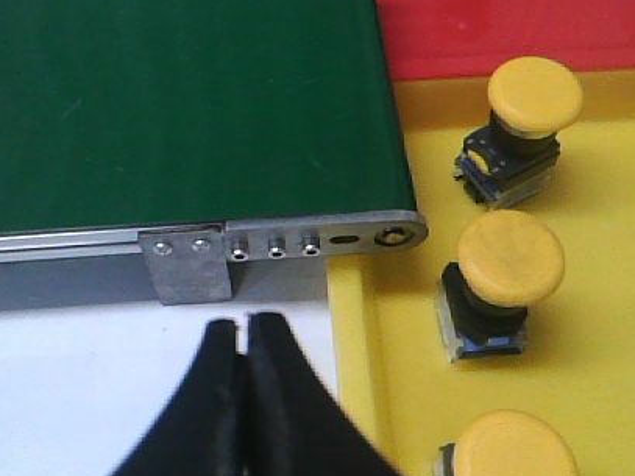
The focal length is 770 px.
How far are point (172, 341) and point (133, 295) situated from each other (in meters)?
0.029

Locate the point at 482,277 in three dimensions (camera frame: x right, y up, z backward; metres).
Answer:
(0.059, -0.013, -0.286)

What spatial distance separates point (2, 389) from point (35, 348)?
0.071 feet

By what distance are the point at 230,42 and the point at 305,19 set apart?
3.7cm

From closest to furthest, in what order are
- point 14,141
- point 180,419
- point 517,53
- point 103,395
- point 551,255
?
point 180,419 < point 551,255 < point 14,141 < point 103,395 < point 517,53

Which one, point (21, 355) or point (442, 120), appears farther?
point (442, 120)

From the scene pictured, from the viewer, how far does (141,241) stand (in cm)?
30.1

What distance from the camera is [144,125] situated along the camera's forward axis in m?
0.319

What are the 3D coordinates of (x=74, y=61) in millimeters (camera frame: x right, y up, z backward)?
(-109, 79, -333)

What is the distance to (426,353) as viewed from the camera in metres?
0.351

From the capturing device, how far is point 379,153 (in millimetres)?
317

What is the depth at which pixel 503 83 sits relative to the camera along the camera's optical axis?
1.073ft

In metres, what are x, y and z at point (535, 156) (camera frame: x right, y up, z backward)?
(0.096, 0.036, -0.349)

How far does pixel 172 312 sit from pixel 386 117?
0.435 feet

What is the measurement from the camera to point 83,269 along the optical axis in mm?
364

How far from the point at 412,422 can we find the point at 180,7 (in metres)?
0.212

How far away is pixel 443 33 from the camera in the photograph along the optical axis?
438 mm

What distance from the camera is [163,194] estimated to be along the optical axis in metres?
0.304

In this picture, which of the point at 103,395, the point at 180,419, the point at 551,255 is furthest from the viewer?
the point at 103,395

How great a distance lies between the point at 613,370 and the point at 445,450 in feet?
0.321

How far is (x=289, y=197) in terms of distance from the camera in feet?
1.003

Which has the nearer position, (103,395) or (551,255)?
(551,255)

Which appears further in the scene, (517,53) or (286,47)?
(517,53)
